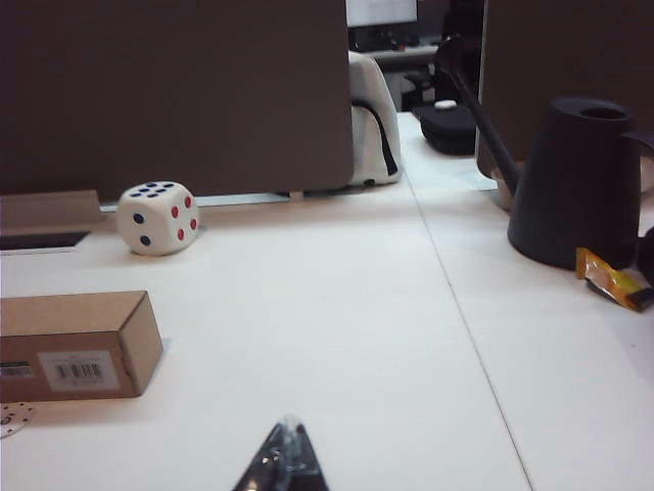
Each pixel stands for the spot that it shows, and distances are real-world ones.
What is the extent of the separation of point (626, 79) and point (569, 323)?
17.40 inches

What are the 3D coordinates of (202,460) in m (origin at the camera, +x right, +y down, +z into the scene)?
(-0.094, 0.156, 0.336)

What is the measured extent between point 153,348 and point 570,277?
44.7 cm

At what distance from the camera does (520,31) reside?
0.663 metres

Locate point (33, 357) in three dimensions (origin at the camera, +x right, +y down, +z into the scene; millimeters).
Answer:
(-245, 93, 382)

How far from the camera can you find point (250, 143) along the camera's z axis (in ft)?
2.449

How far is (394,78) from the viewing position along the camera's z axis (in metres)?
3.549

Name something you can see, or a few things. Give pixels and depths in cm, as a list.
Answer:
- white chip (11,418): 38.3 cm
- box (72,343): 37.6 cm
- dark watering can (577,179): 51.1 cm

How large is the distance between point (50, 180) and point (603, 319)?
32.45 inches

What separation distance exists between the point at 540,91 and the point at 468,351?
463 mm

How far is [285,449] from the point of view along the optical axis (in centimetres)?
33.6

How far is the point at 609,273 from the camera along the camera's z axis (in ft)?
1.628

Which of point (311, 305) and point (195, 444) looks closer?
point (195, 444)

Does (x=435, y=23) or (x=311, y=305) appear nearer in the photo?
(x=311, y=305)

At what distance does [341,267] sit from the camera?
22.94 inches

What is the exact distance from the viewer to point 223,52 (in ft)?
2.244

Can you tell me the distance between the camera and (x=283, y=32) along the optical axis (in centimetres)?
67.0

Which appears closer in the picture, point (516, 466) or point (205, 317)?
point (516, 466)
